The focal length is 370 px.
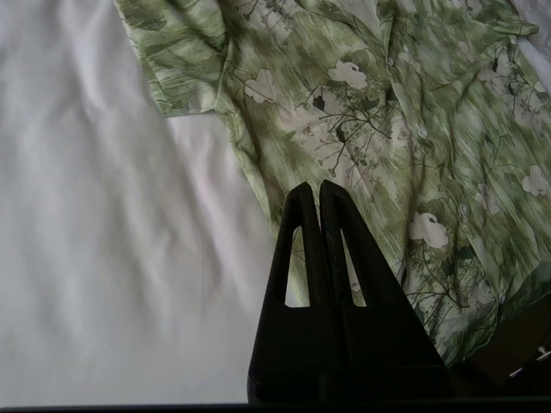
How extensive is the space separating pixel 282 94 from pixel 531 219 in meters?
0.36

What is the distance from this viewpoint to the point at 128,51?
1.268 ft

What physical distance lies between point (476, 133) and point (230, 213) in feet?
1.16

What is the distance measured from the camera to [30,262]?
27.1cm

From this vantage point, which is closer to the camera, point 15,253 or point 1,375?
point 1,375

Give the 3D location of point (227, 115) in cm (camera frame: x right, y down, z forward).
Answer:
(-4.8, -9.2, 37.8)

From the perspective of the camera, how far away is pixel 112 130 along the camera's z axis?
34.3 cm

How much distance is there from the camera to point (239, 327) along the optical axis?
0.999 feet

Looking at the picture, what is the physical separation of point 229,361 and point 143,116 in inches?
9.36

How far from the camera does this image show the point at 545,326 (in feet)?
1.60

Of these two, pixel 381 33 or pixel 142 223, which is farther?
pixel 381 33

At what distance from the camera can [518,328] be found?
486 millimetres

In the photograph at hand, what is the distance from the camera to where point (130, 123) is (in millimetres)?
353

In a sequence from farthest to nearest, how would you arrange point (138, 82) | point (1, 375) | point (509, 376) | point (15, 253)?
point (509, 376)
point (138, 82)
point (15, 253)
point (1, 375)

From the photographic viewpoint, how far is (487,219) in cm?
44.6

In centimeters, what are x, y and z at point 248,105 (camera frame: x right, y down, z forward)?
(-2.9, -10.7, 40.1)

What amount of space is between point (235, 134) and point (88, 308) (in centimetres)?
20.1

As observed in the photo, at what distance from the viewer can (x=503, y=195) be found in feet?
1.55

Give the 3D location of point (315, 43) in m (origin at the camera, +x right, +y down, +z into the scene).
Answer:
(0.050, -0.205, 0.471)

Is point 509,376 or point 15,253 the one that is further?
point 509,376

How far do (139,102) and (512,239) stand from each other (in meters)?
0.45

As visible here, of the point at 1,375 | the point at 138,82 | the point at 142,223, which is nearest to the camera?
the point at 1,375

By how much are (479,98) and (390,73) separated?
0.478 feet
